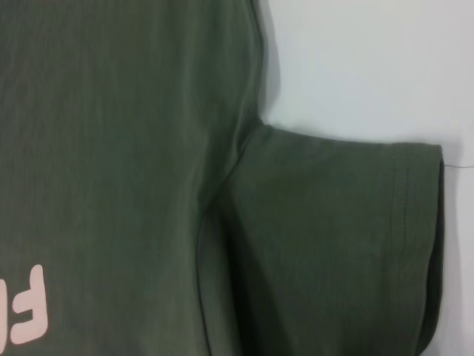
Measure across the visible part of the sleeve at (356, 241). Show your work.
True size ~ 10.1 cm
Edges: (228, 241), (442, 241)
Apparent size = 442 - 228 = 214 px
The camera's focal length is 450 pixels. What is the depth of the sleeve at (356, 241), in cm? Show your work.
Depth = focal length * true size / apparent size = 450 * 10.1 / 214 = 21.2 cm
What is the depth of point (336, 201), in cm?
21.4
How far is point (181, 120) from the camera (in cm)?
26.9
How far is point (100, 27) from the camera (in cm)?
32.6
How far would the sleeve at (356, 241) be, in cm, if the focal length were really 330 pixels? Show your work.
Depth = focal length * true size / apparent size = 330 * 10.1 / 214 = 15.6 cm
